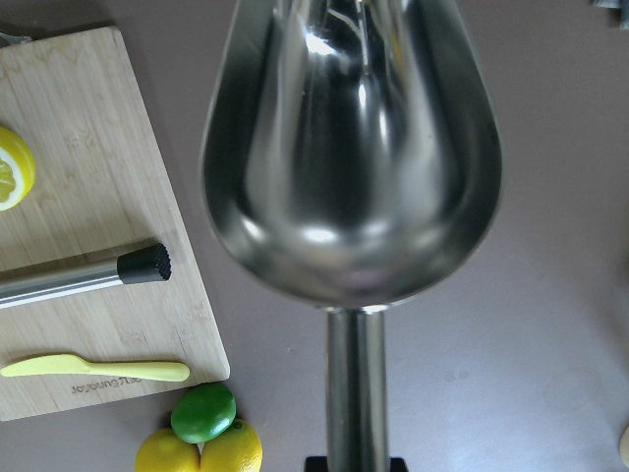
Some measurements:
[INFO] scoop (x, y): <348, 147>
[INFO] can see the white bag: no
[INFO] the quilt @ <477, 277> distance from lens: no quilt visible
